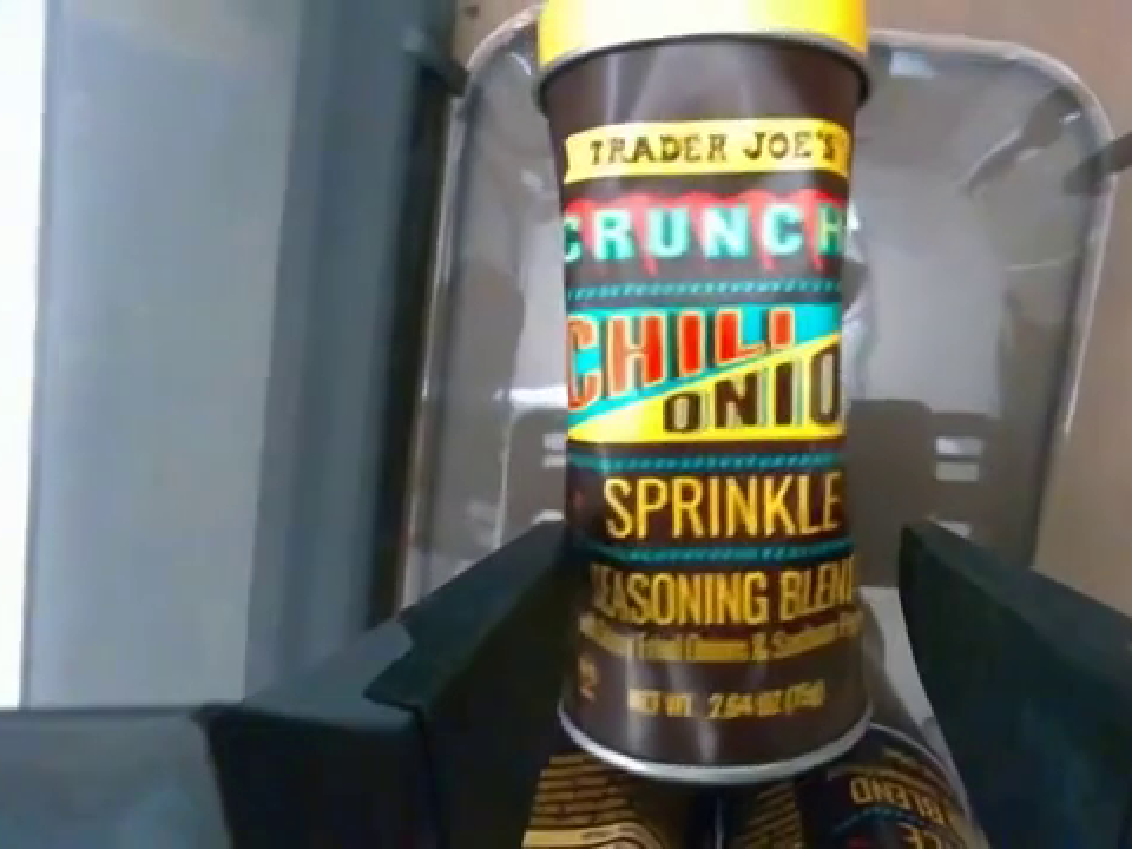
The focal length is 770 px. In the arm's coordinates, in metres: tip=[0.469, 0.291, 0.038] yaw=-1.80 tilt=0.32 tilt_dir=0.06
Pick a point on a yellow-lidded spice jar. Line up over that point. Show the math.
Yellow-lidded spice jar: pixel (711, 404)
Where the gripper would land: (739, 565)
Offset right in the picture ≈ -0.003 m
Offset up in the picture ≈ 0.023 m
Picture right, in the arm's axes = (cos(yaw), sin(yaw)) = (cos(-1.80), sin(-1.80)) = (-0.227, -0.974)
Picture up, in the arm's axes = (-sin(yaw), cos(yaw)) = (0.974, -0.227)
Move = offset right × picture right + offset up × picture up = -0.003 × (-0.227, -0.974) + 0.023 × (0.974, -0.227) = (0.023, -0.002) m
Target = tip + move = (0.469, 0.291) + (0.023, -0.002) = (0.492, 0.289) m
Length of the move = √(0.023² + (-0.002)²) = 0.023 m
Lined up before the move (within 0.02 m)? 0.023 ≥ 0.02, so no
